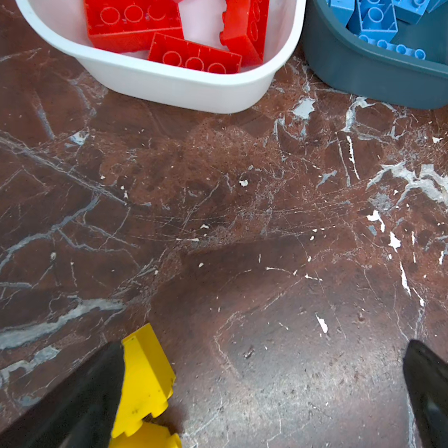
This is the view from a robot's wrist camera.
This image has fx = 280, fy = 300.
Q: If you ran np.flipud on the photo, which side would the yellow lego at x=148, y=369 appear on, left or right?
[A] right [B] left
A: B
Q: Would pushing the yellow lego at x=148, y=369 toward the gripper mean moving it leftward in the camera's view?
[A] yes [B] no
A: B
